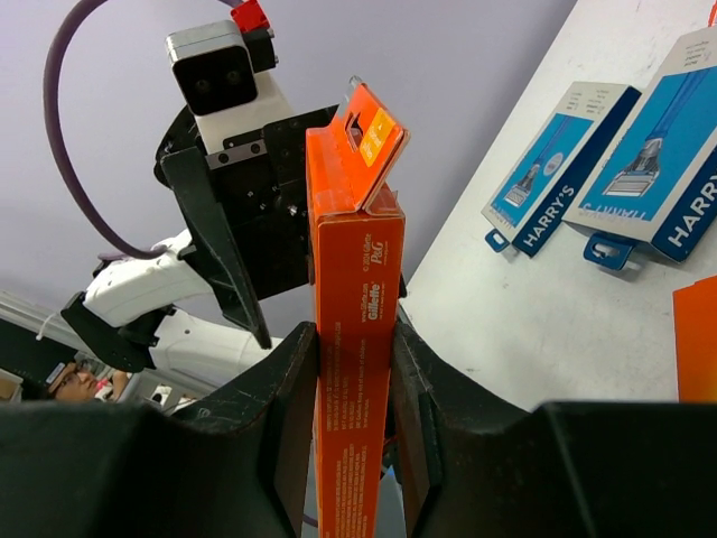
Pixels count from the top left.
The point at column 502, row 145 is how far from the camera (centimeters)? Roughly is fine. ~71 centimeters
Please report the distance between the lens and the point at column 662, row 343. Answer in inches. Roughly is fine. ~12 inches
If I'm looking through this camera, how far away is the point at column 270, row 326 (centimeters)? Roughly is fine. ~86 centimeters
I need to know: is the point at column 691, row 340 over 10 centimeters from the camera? Yes
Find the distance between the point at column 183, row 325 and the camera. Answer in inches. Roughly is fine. ~22 inches
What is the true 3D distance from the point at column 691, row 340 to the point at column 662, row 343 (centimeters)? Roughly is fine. ~5 centimeters
